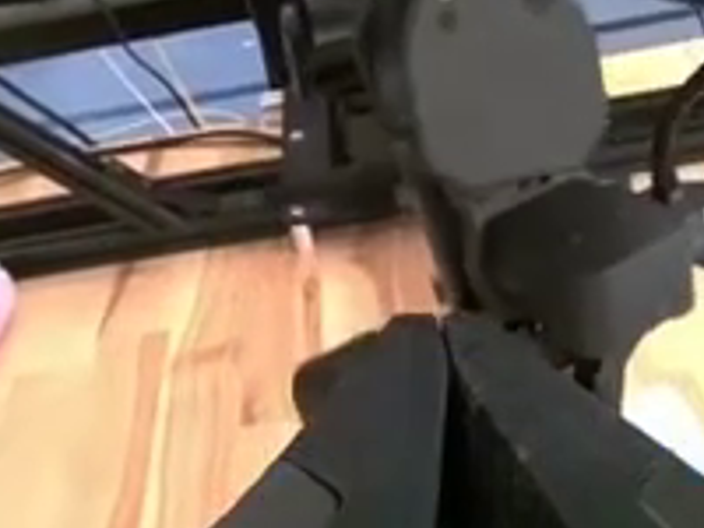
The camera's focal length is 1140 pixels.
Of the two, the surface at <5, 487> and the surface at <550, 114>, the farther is the surface at <5, 487>.
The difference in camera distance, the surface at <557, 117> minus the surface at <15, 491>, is -226 millimetres.
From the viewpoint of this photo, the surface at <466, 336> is 99 millimetres away.
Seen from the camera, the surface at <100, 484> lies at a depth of 552 millimetres.
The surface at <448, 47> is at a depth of 325 millimetres.
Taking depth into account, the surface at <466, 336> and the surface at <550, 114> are 242 millimetres apart.
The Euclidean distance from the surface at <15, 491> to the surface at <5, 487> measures 8 millimetres.
